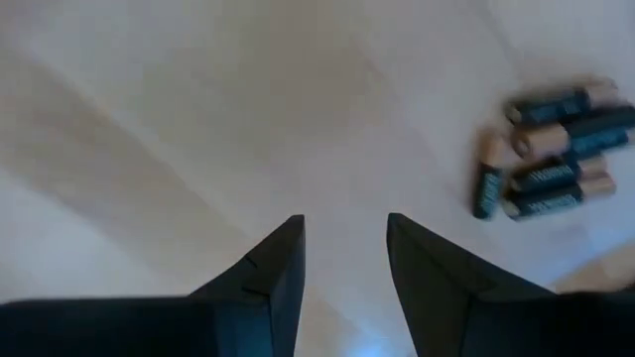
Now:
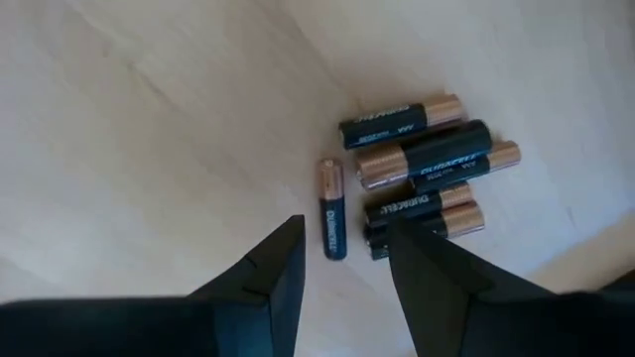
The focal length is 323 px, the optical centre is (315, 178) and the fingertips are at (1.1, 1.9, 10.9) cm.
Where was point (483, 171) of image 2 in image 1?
[621, 146]
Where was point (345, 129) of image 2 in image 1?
[520, 108]
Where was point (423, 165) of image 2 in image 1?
[574, 140]
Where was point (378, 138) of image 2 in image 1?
[547, 116]
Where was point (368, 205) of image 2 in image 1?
[517, 172]
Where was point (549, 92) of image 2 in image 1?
out of view
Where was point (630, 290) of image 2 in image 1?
out of view
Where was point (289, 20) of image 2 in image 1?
[492, 14]
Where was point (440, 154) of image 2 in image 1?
[590, 132]
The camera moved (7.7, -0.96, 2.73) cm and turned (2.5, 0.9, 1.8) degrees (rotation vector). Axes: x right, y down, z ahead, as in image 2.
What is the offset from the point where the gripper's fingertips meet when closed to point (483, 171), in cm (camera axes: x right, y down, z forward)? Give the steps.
Match in image 1: (621, 146)
Lens distortion: small
Without the rotation = (621, 146) rotated by (-2.5, -0.9, -1.8) degrees = (609, 151)
Shift in x = 609 − 483 = 126 px
Pixels from centre = 609 − 315 = 294 px
Depth = (focal length × move right − pixels from centre × move ahead) / shift = (323 × 7.7 − 294 × 2.73) / 126 = (2487.1 − 802.62) / 126 = 1684.48 / 126 = 13.4 cm
Right of the camera = (x − centre x) × depth / focal length = (483 − 315) × 13.4 / 323 = 7.0 cm
Down from the camera = (y − centre y) × depth / focal length = (171 − 178) × 13.4 / 323 = -0.3 cm
Offset = (right, down, depth) − fingertips = (7.0, -0.3, 13.4) − (1.1, 1.9, 10.9) = (5.9, -2.2, 2.5) cm
Between the fingers? no
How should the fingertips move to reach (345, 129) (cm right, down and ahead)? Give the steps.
Match in image 1: (520, 108)
Lens distortion: small
Without the rotation = (520, 108) rotated by (-2.5, -0.9, -1.8) degrees = (509, 117)
Shift in x = 509 − 345 = 164 px
Pixels from centre = 509 − 315 = 194 px
Depth = (focal length × move right − pixels from centre × move ahead) / shift = (323 × 7.7 − 194 × 2.73) / 164 = (2487.1 − 529.62) / 164 = 1957.48 / 164 = 11.9 cm
Right of the camera = (x − centre x) × depth / focal length = (345 − 315) × 11.9 / 323 = 1.1 cm
Down from the camera = (y − centre y) × depth / focal length = (129 − 178) × 11.9 / 323 = -1.8 cm
Offset = (right, down, depth) − fingertips = (1.1, -1.8, 11.9) − (1.1, 1.9, 10.9) = (0.0, -3.7, 1.0) cm
Between the fingers? no
